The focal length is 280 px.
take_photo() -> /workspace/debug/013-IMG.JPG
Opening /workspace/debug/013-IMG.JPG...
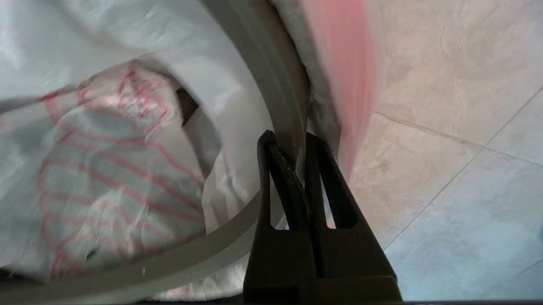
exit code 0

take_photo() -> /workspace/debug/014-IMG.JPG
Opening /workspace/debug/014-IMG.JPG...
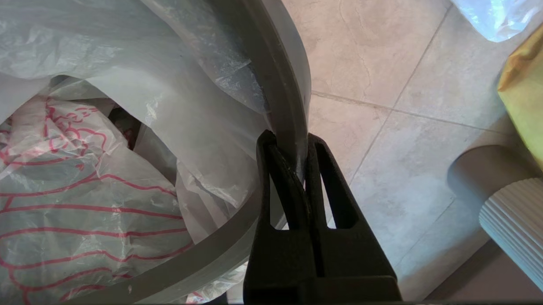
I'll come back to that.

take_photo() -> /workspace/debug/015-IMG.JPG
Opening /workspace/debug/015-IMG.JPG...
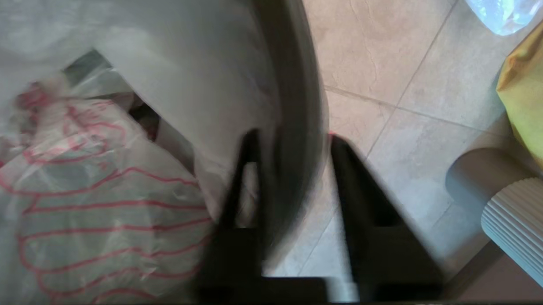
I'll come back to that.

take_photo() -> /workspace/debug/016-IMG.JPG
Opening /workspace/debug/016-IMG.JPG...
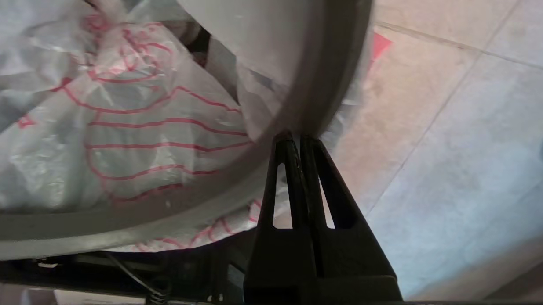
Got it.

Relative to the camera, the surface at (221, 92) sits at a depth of 19 centimeters.
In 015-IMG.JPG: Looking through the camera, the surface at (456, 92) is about 46 centimeters away.
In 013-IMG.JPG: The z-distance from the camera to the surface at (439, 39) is 33 centimeters.
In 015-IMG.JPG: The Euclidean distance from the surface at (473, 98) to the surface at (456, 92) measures 4 centimeters.
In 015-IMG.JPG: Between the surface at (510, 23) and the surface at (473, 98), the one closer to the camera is the surface at (510, 23).
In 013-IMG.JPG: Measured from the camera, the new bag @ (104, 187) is 20 centimeters away.
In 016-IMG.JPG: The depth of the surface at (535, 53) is 38 centimeters.
